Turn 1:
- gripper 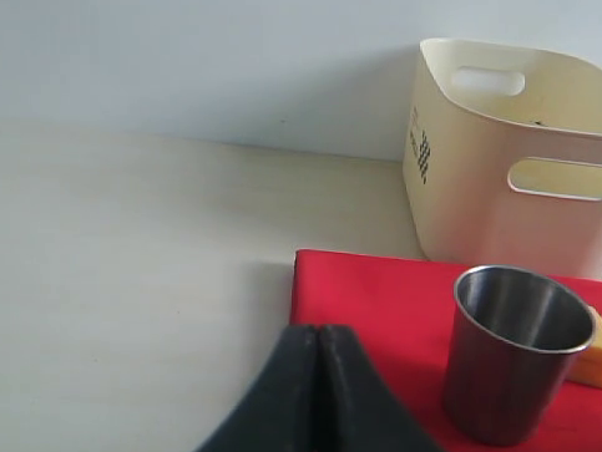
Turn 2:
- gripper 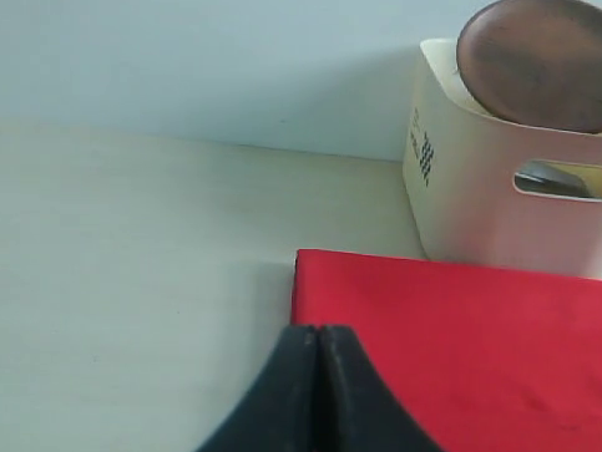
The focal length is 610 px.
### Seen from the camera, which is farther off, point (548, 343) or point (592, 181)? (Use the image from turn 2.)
point (592, 181)

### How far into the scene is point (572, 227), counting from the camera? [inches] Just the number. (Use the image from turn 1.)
18.4

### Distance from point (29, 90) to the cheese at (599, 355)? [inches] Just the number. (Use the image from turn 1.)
23.9

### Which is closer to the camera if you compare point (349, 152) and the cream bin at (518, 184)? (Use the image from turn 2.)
cream bin at (518, 184)

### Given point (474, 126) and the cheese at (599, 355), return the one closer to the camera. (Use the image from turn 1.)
cheese at (599, 355)

